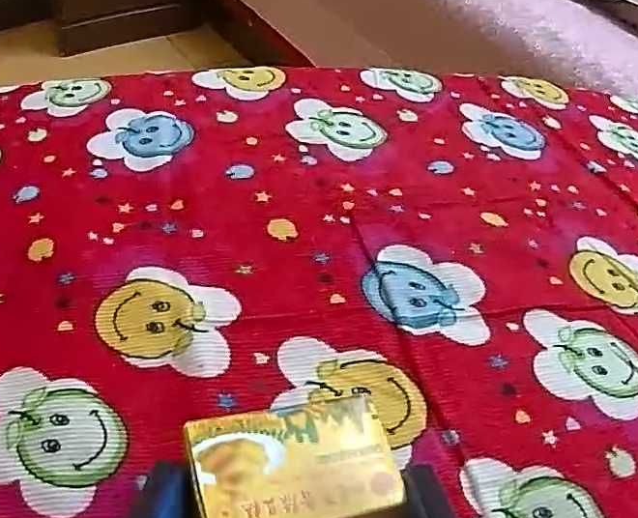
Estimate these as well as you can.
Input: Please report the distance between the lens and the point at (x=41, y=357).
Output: 138 mm from the camera.
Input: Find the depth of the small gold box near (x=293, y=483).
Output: The depth is 104 mm.
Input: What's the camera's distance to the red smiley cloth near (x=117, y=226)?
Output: Around 177 mm.
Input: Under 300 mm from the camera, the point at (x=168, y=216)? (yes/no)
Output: yes
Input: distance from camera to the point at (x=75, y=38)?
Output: The camera is 1437 mm from the point at (x=75, y=38).
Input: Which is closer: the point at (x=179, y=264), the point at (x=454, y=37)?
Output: The point at (x=179, y=264) is closest.
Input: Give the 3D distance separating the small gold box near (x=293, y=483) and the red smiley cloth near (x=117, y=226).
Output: Approximately 106 mm.
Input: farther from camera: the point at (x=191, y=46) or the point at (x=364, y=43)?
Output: The farther one is the point at (x=191, y=46).
